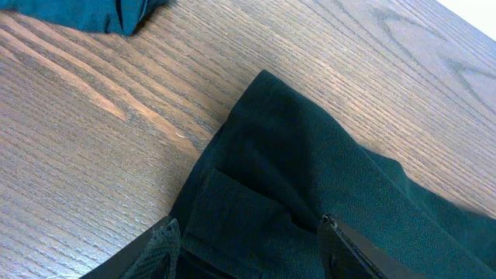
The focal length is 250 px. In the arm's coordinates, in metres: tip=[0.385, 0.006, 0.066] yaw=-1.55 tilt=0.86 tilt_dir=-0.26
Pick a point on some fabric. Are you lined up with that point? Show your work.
Fabric: pixel (91, 15)
Going straight down, the gripper lands at: (219, 230)
Gap right in the picture ≈ -0.094 m
Gap up in the picture ≈ 0.135 m
Picture right, in the arm's axes = (cos(yaw), sin(yaw)) = (cos(-1.55), sin(-1.55)) = (0.021, -1.000)
Picture up, in the arm's axes = (-sin(yaw), cos(yaw)) = (1.000, 0.021)
Move = gap right × picture right + gap up × picture up = -0.094 × (0.021, -1.000) + 0.135 × (1.000, 0.021) = (0.133, 0.097) m
New position = tip + move = (0.385, 0.006) + (0.133, 0.097) = (0.518, 0.103) m
Distance to move = √(0.133² + 0.097²) = 0.165 m
Lined up (within 0.02 m)? 0.165 ≥ 0.02, so no
